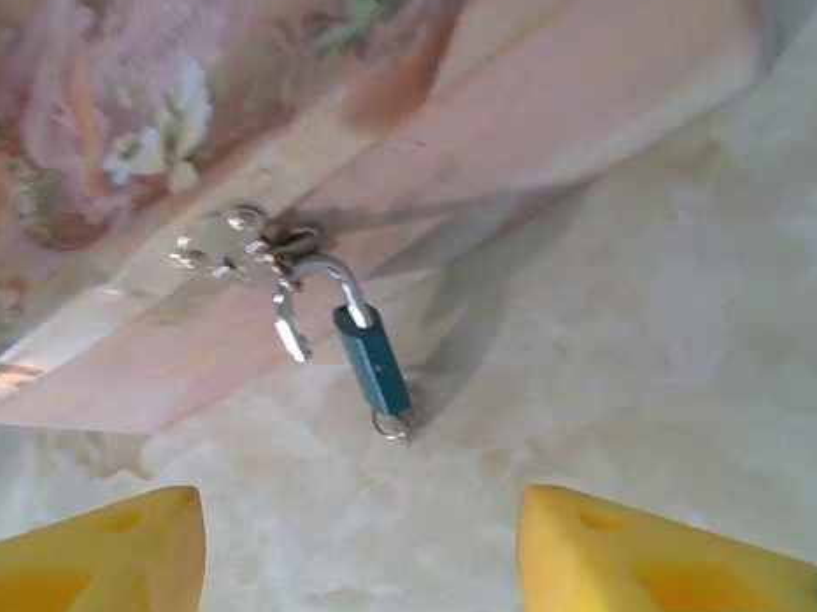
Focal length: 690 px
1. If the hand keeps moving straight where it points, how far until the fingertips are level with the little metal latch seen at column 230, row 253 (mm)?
70 mm.
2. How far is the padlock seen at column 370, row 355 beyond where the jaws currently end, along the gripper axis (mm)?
76 mm.
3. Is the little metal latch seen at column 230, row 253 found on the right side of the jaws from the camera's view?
Nope.
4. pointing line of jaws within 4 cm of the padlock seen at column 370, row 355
Yep.
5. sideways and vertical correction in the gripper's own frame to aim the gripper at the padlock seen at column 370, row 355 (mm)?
3 mm to the right; 24 mm down.
